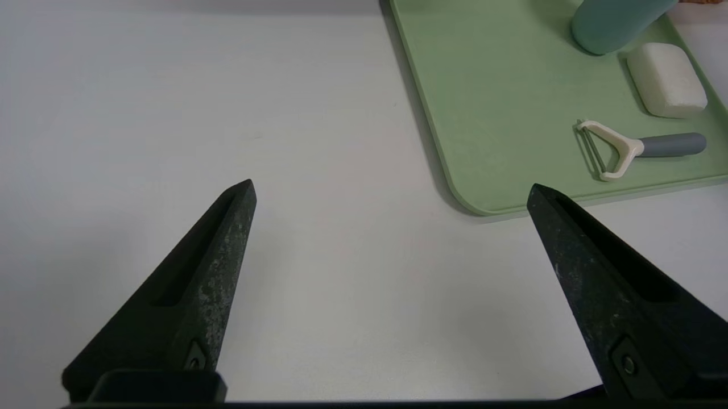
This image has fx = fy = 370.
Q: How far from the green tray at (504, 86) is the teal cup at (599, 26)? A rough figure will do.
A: Just about 14 cm.
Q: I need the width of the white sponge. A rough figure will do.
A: That'd be about 6 cm.
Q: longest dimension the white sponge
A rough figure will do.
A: About 9 cm.
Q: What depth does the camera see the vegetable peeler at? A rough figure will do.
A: That's 37 cm.
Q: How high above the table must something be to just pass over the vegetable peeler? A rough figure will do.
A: Its top is 2 cm up.
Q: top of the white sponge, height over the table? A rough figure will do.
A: It reaches 3 cm.
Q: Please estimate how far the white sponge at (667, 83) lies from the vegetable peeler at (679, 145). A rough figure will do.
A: I get 7 cm.
